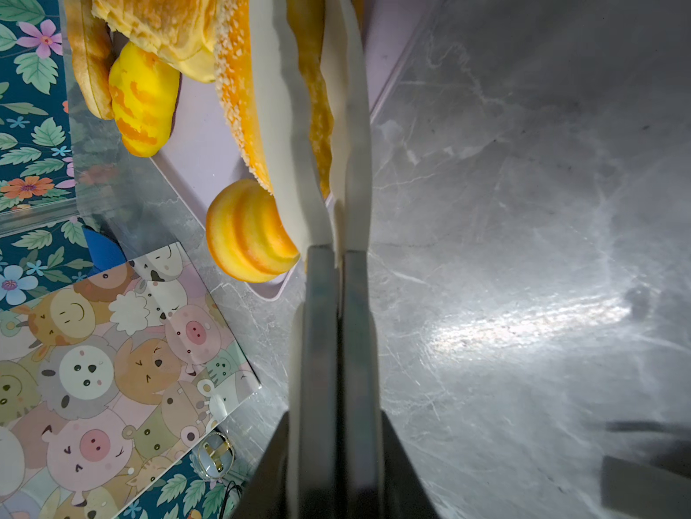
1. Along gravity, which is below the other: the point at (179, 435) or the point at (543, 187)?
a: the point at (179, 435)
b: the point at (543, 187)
b
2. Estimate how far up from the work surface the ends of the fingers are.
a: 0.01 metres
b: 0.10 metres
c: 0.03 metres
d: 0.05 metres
b
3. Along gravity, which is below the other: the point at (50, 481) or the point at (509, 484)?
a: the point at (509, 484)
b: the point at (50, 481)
a
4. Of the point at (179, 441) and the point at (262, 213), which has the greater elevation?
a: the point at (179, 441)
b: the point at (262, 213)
a
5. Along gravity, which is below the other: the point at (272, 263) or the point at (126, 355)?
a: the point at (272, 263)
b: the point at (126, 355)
a
